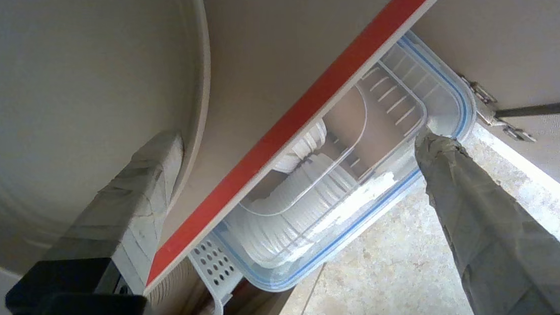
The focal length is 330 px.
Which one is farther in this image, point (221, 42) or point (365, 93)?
point (365, 93)

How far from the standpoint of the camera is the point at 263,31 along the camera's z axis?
14.2 cm

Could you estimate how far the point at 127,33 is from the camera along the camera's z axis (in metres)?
0.155

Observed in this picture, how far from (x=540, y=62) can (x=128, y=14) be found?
256mm

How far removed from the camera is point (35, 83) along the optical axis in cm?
17.7

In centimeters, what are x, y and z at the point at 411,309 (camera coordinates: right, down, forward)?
(24.9, 28.8, 61.6)

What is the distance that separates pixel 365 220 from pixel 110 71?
263 millimetres

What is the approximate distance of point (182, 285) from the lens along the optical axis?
1.444 ft

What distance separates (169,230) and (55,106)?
0.094 meters

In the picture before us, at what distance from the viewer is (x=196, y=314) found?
1.497 ft

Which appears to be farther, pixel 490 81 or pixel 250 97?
pixel 490 81

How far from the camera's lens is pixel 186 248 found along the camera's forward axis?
16.4cm

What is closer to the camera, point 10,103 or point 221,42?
point 221,42

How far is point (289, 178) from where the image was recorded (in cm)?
37.1

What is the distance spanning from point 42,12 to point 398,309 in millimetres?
684

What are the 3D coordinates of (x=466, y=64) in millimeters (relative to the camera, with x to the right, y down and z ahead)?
(188, -94, 328)

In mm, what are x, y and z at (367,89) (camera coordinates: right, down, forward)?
(92, -73, 346)

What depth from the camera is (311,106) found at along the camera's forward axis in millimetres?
136

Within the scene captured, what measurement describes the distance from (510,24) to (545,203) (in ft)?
1.524

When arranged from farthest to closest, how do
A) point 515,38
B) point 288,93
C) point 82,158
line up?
point 515,38 → point 82,158 → point 288,93

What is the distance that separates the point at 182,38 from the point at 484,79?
30.8 cm

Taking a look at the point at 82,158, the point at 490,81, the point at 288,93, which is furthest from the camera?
the point at 490,81

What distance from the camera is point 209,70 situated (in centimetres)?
14.0
